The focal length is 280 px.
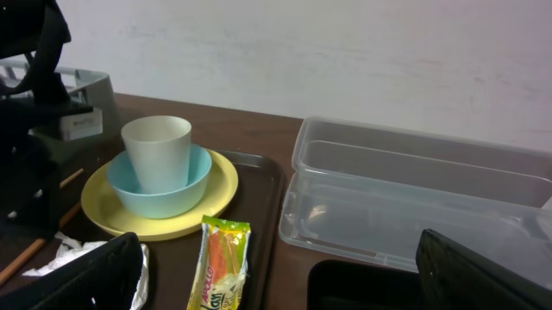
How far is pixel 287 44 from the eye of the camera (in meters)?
0.542

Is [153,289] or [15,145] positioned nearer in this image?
[15,145]

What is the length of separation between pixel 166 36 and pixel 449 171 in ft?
1.856

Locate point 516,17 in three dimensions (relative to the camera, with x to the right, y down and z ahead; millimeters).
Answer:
(400, -225, 458)

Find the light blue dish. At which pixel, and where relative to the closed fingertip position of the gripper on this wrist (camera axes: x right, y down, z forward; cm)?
[162,205], offset (-11.9, 2.0, 20.4)

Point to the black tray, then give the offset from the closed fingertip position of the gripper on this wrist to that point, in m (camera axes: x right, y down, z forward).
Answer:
[362,284], offset (0.080, 0.083, 0.156)

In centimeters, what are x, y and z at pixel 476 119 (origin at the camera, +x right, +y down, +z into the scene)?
(39.7, -6.8, 54.2)

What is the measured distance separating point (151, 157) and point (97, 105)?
0.218m

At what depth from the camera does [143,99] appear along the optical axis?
63.4 cm

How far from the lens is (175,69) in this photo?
0.605 m

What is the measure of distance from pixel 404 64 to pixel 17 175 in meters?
0.567

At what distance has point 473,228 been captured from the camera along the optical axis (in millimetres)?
260

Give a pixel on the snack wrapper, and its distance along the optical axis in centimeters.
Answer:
(219, 263), 25.8 centimeters

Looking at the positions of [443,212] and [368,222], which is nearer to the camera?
[443,212]

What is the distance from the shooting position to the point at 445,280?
0.075m

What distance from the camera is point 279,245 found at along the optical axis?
0.997 feet

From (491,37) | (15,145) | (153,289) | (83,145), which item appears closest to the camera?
(15,145)

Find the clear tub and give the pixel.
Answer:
(414, 198)

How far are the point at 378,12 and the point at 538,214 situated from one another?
1.300 feet

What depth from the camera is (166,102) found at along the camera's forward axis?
2.064 feet

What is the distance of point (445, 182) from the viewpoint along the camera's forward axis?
0.365 metres
